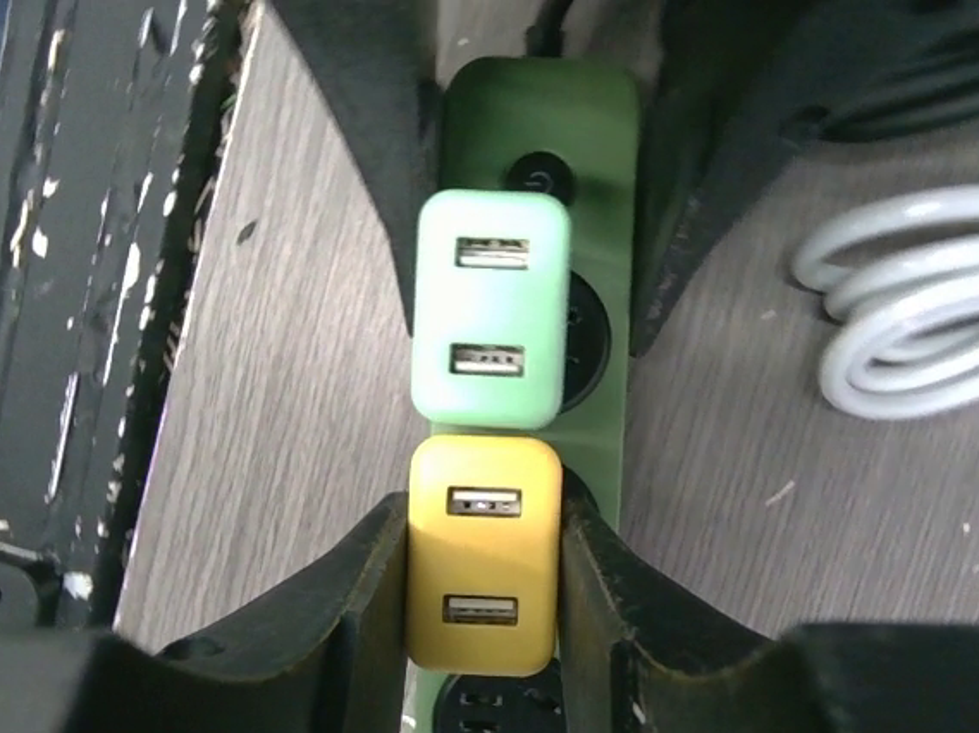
Is the light-green USB plug at 492,271 too wide to fit in the gripper, which opens to 0.48 inches? Return a boolean. Answer: true
Image question: is the yellow USB plug at 482,477 up or down from the light-green USB plug at 492,271? Answer: down
